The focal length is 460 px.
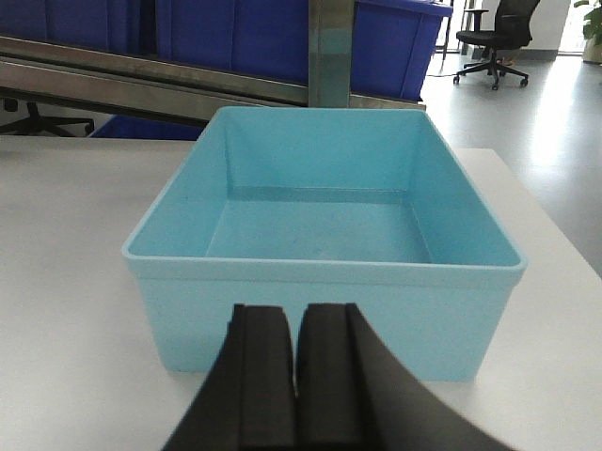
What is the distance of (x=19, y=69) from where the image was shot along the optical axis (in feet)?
2.379

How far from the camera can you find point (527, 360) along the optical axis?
34.9 centimetres

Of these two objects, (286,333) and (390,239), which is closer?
(286,333)

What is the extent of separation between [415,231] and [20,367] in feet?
1.227

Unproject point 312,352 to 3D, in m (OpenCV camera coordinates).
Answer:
(0.003, 0.029, 0.095)

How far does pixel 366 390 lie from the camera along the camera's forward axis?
77 mm

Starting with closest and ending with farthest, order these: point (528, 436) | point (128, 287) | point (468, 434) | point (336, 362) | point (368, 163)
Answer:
point (468, 434) → point (336, 362) → point (528, 436) → point (128, 287) → point (368, 163)

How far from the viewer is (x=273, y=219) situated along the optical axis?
1.714 feet

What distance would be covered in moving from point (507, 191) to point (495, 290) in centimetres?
34.0

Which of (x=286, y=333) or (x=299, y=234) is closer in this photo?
(x=286, y=333)

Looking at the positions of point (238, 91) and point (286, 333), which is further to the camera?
point (238, 91)

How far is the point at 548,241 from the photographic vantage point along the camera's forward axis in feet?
1.591

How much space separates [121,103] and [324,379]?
736 mm

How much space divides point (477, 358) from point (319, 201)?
281mm

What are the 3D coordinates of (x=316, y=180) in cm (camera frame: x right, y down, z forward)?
(2.0, -3.7, 58.3)

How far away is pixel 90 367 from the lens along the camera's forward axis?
34.0cm

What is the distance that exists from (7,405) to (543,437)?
349 millimetres

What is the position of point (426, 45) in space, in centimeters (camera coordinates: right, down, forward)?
(20.3, -26.6, 75.3)

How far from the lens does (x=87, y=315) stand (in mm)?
388

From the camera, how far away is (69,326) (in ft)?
1.232

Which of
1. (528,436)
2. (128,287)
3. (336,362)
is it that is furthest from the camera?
(128,287)

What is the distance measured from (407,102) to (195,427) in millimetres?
752

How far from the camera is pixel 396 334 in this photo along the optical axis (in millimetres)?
308
